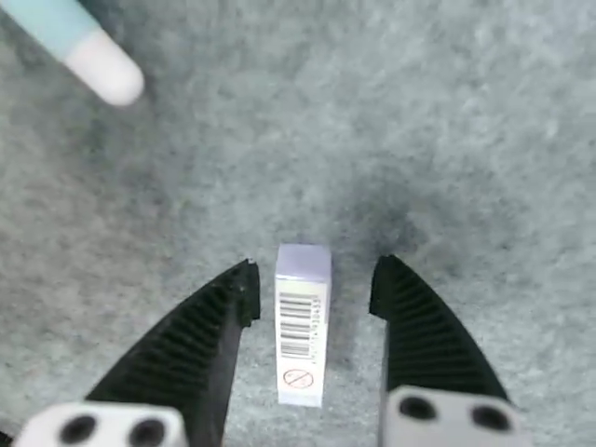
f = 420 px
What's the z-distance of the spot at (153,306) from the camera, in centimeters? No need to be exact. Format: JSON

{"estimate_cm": 15}

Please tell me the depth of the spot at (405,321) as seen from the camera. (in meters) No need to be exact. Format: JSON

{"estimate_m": 0.10}

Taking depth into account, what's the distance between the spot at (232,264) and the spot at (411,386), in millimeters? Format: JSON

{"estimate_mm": 69}

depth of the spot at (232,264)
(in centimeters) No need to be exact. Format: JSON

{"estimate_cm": 13}

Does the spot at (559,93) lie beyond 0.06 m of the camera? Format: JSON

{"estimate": true}

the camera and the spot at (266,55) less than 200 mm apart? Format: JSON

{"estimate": true}

